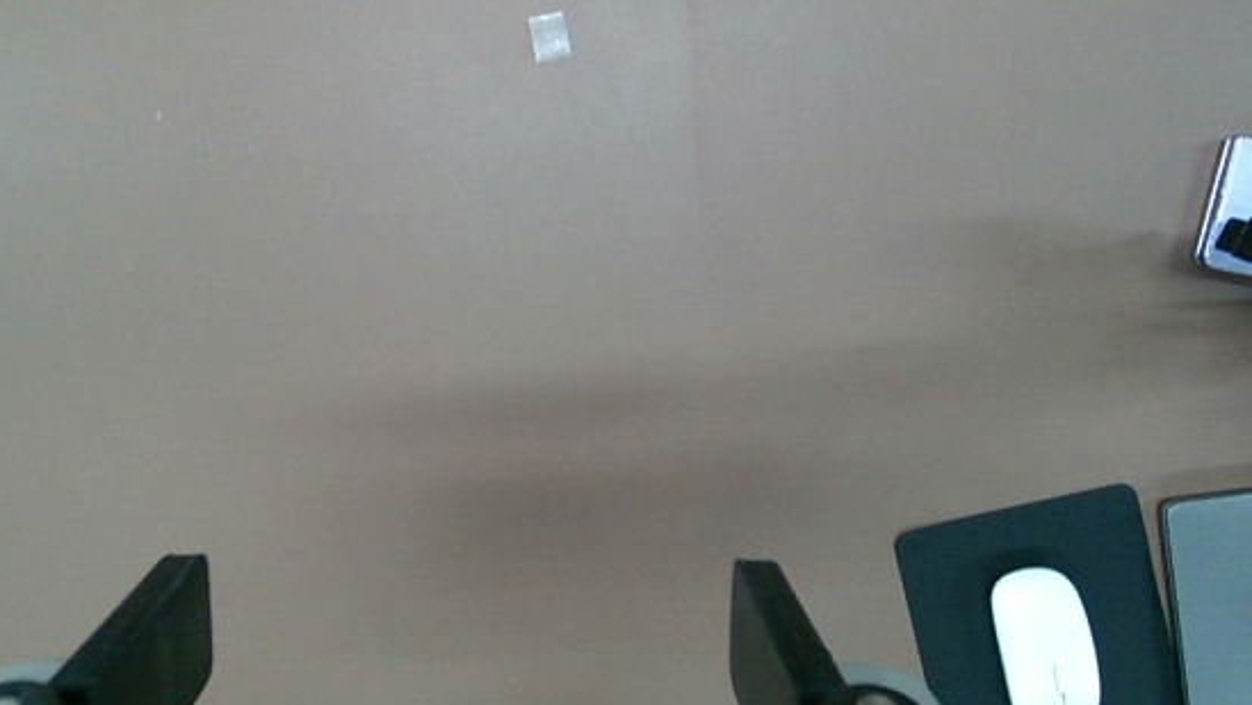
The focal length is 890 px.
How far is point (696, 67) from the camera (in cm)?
58.6
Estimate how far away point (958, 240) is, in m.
0.581
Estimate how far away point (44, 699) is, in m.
0.107
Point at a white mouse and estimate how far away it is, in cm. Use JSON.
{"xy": [1043, 646], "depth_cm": 57.6}
